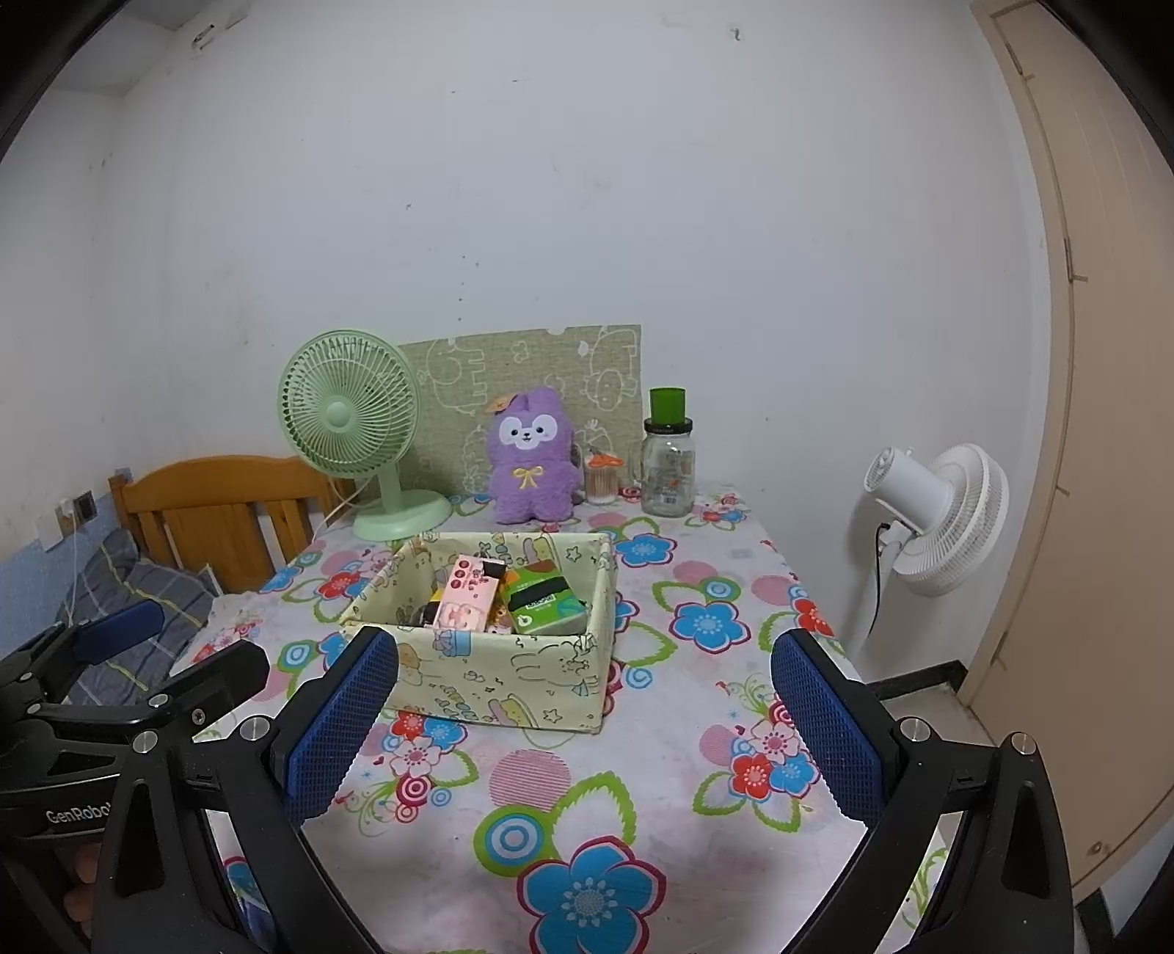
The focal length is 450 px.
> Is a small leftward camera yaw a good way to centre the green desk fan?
Yes.
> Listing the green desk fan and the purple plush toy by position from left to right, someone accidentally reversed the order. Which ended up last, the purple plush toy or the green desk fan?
The green desk fan.
